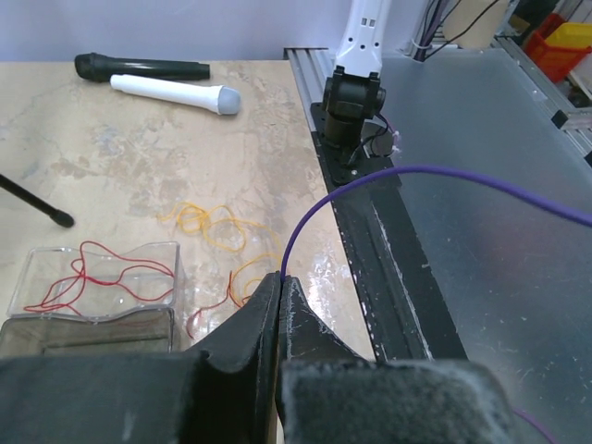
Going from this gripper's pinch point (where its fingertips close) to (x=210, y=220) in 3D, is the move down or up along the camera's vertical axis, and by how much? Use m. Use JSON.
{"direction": "up", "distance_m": 0.031}

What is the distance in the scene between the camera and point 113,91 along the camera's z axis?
65.5cm

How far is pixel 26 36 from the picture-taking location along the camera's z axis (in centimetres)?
66.6

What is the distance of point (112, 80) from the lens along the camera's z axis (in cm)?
63.8

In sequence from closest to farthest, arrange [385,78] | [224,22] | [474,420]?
1. [474,420]
2. [224,22]
3. [385,78]

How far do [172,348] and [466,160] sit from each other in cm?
55.8

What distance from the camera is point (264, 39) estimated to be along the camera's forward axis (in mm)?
754

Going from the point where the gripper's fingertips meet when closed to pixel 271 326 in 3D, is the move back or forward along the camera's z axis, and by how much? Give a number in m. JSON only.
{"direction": "back", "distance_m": 0.055}

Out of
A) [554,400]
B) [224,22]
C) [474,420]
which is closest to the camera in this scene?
[474,420]

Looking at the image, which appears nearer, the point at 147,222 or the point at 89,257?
the point at 89,257

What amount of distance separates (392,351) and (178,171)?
1.332 feet

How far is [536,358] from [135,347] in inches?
19.07

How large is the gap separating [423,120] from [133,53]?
1.943 feet

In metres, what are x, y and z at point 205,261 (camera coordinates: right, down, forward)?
(-0.128, 0.048, 0.480)

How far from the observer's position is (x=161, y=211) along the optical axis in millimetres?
517

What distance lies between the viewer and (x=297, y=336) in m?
0.086

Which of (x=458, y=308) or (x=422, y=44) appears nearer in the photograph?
(x=458, y=308)

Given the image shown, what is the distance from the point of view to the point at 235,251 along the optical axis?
1.621ft

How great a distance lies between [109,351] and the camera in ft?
1.322

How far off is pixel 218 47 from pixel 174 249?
0.482 metres

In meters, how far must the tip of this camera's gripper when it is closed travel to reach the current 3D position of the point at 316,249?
0.362

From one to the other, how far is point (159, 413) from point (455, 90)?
2.815 feet

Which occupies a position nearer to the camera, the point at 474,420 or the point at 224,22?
the point at 474,420

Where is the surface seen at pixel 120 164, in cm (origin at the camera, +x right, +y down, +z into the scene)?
(-28.3, -9.5, 55.9)

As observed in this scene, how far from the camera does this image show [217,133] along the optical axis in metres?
0.619

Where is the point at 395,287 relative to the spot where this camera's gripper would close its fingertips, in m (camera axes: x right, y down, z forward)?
(0.133, 0.059, 0.335)

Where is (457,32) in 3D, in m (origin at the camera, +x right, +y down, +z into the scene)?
(0.364, -0.450, 0.835)
